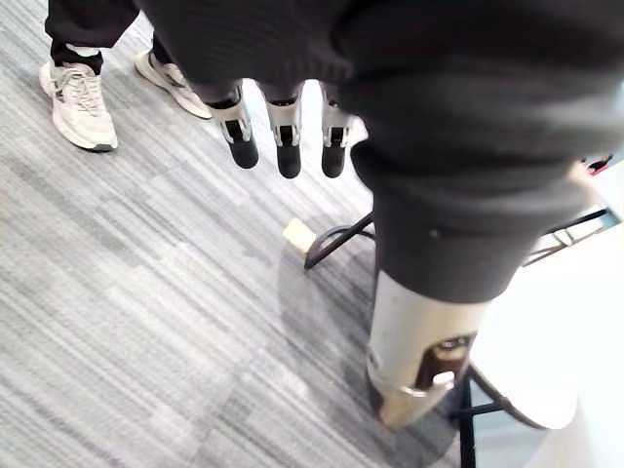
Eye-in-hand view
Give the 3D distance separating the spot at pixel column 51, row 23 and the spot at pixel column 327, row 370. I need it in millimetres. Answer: 1060 mm.
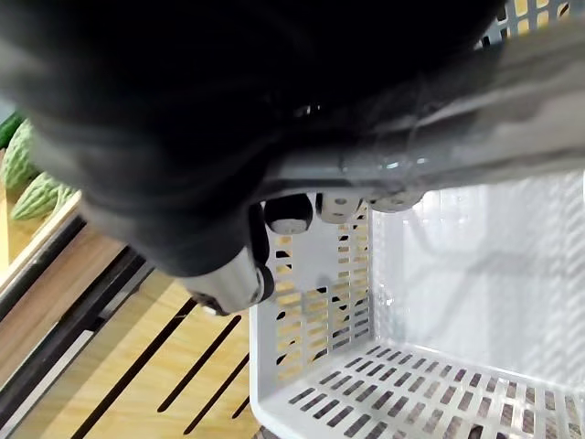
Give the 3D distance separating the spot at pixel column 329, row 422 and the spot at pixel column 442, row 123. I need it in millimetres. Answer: 245 mm.
